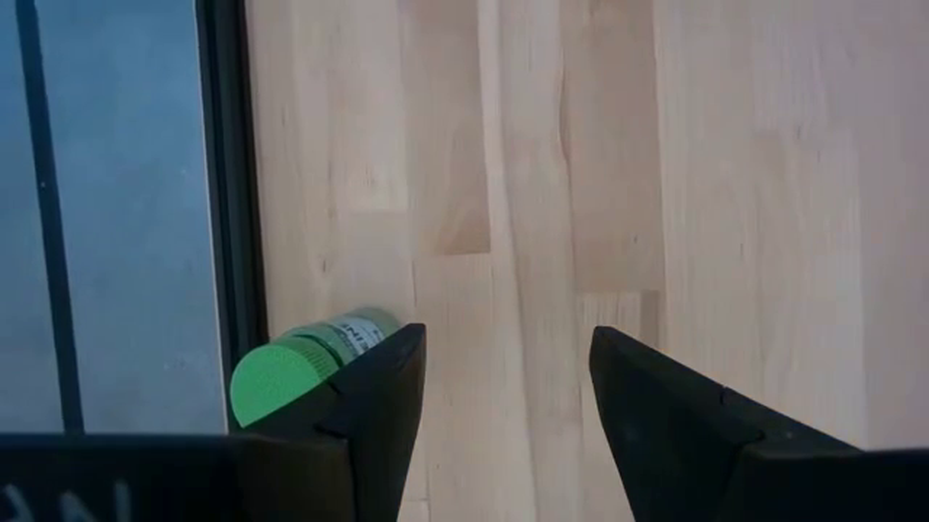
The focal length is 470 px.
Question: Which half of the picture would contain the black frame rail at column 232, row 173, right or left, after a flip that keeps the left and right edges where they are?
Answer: left

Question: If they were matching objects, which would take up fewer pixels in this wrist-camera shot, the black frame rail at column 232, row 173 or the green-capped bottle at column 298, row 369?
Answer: the black frame rail

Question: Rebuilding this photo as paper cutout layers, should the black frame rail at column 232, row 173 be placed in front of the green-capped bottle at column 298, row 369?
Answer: no

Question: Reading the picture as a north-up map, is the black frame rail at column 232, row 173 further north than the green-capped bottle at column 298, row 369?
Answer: yes

